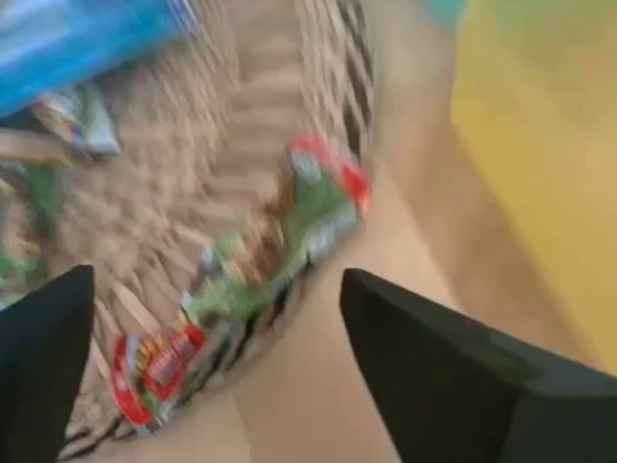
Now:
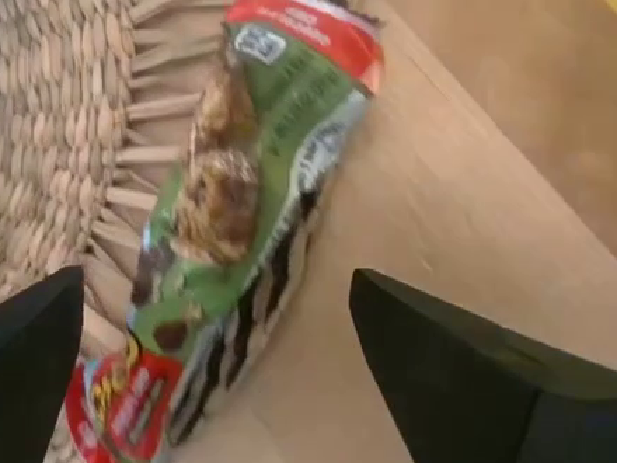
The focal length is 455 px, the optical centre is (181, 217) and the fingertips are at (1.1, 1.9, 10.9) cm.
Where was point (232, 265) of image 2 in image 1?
[256, 287]
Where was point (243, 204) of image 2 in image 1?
[275, 252]
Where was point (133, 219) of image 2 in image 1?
[187, 249]
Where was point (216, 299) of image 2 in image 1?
[241, 305]
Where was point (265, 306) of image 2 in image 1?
[265, 325]
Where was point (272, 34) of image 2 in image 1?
[318, 164]
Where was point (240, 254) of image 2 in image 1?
[263, 283]
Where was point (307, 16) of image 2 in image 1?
[339, 159]
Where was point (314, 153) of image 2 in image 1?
[320, 237]
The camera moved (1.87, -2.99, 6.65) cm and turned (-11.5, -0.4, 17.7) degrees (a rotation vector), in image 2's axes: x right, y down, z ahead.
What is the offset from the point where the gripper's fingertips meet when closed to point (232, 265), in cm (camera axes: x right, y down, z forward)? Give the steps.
Match in image 1: (256, 287)
Lens distortion: small
Without the rotation = (256, 287) rotated by (11.5, 0.4, -17.7) degrees = (262, 170)
Disparity in y = 170 - 265 = -95 px
Pixels from centre = 170 - 217 = -47 px
Depth = (focal length · move down - pixels from centre · move ahead) / disparity = (455 · (-2.99) - (-47) · 6.65) / (-95) = (-1360.45 - (-312.55)) / (-95) = -1047.9 / (-95) = 11.0 cm
Right of the camera = (x - centre x) · depth / focal length = (232 - 181) · 11.0 / 455 = 1.2 cm
Down from the camera = (y - centre y) · depth / focal length = (265 - 217) · 11.0 / 455 = 1.2 cm
From the fingertips = (right, down, depth) - fingertips = (1.2, 1.2, 11.0) - (1.1, 1.9, 10.9) = (0.1, -0.7, 0.1) cm
Between the fingers? yes
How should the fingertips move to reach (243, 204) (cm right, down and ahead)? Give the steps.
Match in image 1: (275, 252)
Lens distortion: small
Without the rotation = (275, 252) rotated by (11.5, 0.4, -17.7) degrees = (271, 130)
Disparity in y = 130 - 204 = -74 px
Pixels from centre = 130 - 217 = -87 px
Depth = (focal length · move down - pixels from centre · move ahead) / disparity = (455 · (-2.99) - (-87) · 6.65) / (-74) = (-1360.45 - (-578.55)) / (-74) = -781.9 / (-74) = 10.6 cm
Right of the camera = (x - centre x) · depth / focal length = (243 - 181) · 10.6 / 455 = 1.4 cm
Down from the camera = (y - centre y) · depth / focal length = (204 - 217) · 10.6 / 455 = -0.3 cm
From the fingertips = (right, down, depth) - fingertips = (1.4, -0.3, 10.6) - (1.1, 1.9, 10.9) = (0.3, -2.2, -0.3) cm
Between the fingers? no
